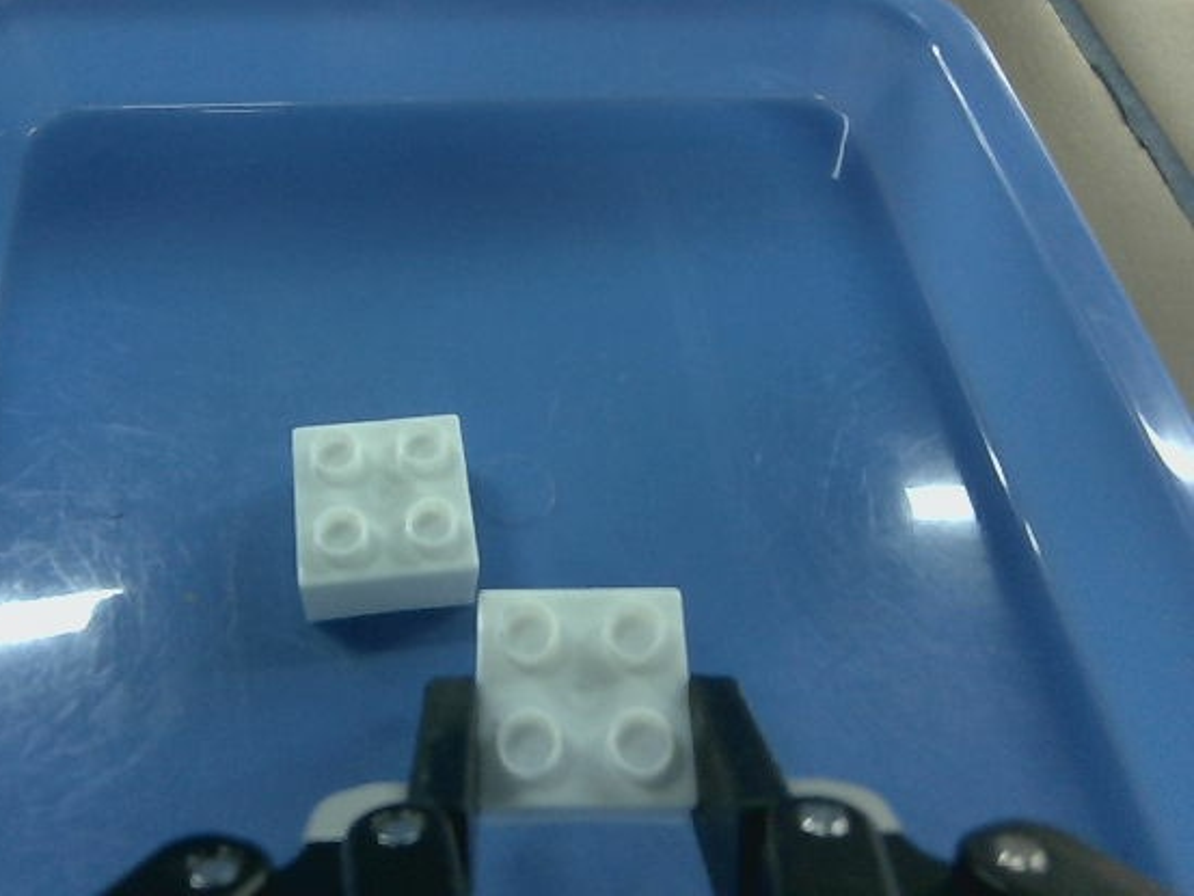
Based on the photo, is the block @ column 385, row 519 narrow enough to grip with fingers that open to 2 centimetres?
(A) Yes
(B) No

(B) No

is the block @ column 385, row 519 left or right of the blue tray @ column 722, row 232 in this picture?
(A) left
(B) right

(A) left

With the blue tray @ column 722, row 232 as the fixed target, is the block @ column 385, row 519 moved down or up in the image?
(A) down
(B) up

(B) up

